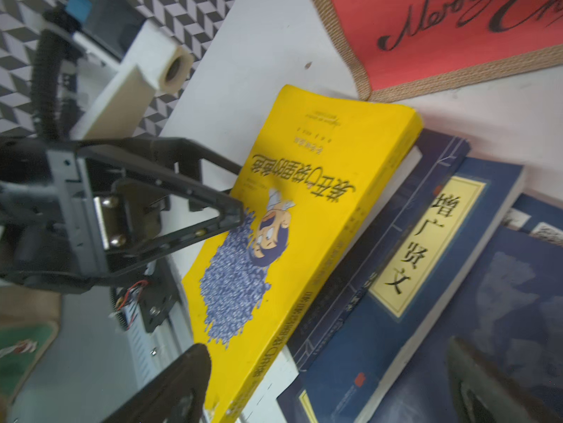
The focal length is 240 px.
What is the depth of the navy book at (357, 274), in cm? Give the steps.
True size ≈ 18.2 cm
Edge pixels: (297, 366), (449, 135)
Size in the image = √((449 − 297)² + (366 − 135)²) = 277 px
Depth = focal length × true size ÷ size in the image = 240 × 18.2 ÷ 277 = 15.8 cm
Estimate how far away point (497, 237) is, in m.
0.134
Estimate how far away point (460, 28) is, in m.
0.156
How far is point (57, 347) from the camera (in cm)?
46.5
